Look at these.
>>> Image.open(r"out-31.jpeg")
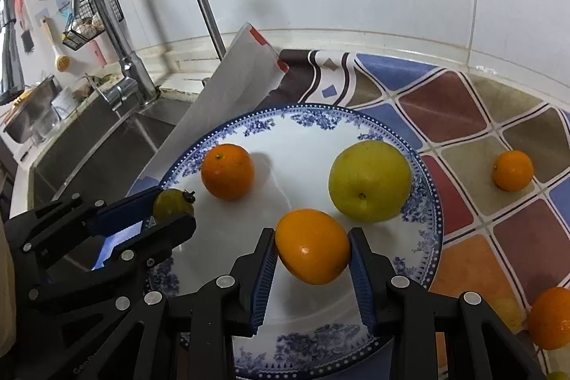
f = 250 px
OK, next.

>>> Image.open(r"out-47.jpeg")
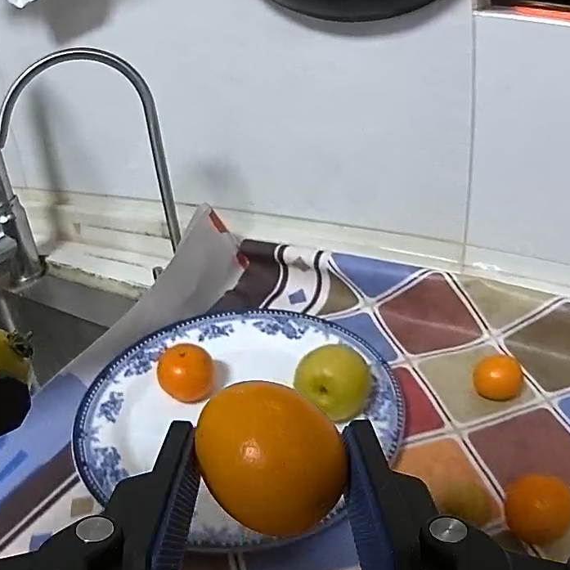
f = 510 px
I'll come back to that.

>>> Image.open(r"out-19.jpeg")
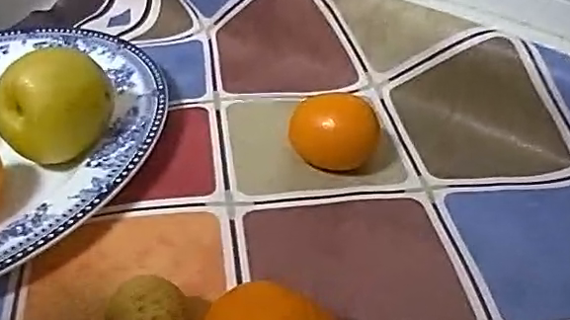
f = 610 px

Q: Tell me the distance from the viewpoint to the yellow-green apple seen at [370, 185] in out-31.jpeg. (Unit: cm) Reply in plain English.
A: Approximately 12.8cm.
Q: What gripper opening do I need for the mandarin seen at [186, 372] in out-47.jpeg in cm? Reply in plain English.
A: Around 4.1cm across.
